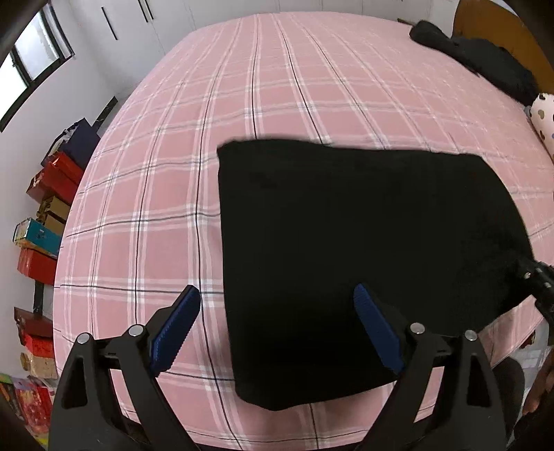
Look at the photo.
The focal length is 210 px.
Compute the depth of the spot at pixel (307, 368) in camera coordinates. approx. 127 mm
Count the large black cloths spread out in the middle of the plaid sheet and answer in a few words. One black cloth.
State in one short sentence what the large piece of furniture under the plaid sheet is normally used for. It is normally used for sleeping or resting on.
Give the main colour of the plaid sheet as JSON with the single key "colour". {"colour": "pink"}
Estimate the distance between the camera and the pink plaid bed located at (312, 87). approx. 304 mm
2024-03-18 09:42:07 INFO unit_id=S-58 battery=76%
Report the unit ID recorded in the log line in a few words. S-58
